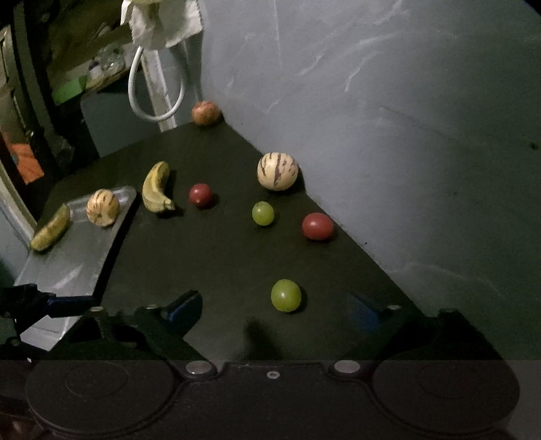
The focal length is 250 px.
Input: If a laser pointer's dot moved from the green grape @ (262, 211) to the tan fruit @ (104, 205) on a screen displaying this picture, would it travel left or right?
Output: left
Input: With the camera looking straight north, which compass direction, west or east, leads from the tan fruit @ (104, 205) toward the green grape @ (262, 211)?
Output: east
